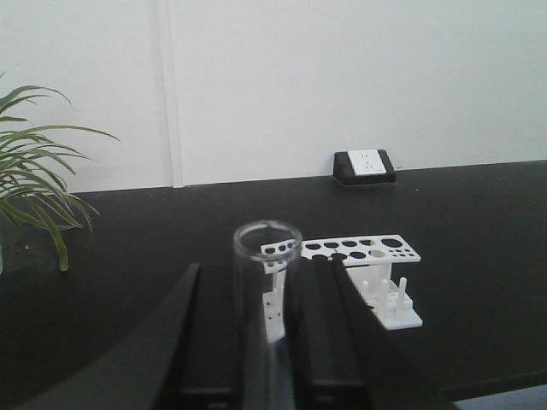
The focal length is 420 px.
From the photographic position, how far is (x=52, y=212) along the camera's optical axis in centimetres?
94.2

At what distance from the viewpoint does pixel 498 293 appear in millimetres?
661

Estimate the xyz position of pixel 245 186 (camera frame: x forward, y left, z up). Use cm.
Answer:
(109.4, 4.9, 0.2)

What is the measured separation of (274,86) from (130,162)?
1.345 ft

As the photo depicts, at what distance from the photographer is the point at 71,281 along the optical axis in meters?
0.694

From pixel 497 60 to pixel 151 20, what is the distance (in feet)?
2.978

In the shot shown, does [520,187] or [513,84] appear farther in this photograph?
[513,84]

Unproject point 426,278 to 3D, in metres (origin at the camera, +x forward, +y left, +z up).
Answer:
(0.699, -0.267, -0.151)

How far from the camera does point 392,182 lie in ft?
3.696

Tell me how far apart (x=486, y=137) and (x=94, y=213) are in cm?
108.4

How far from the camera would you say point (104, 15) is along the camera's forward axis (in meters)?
0.933

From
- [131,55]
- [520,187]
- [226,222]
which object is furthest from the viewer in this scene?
[520,187]

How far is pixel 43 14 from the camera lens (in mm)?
909

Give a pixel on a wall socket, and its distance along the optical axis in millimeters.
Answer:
(365,164), 1129 millimeters

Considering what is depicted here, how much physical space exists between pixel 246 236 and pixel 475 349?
0.556 metres

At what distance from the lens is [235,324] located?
9.1 cm

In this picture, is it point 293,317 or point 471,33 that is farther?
point 471,33

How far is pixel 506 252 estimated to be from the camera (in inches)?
30.58
